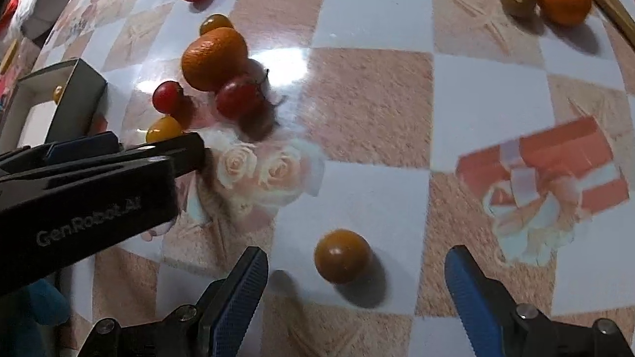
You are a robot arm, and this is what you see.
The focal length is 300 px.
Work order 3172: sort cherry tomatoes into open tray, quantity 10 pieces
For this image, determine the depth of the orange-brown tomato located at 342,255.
The camera is 0.109 metres from the orange-brown tomato located at 342,255.
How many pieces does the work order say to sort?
The work order says to sort 10 pieces.
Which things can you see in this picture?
There are several small round tomato-like fruits, orange citrus-like fruit, an open box, a patterned tablecloth and parts of a black gripper.
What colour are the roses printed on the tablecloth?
Pale pink or cream
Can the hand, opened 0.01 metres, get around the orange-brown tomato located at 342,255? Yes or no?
No.
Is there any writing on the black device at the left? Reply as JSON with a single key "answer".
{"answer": "yes"}
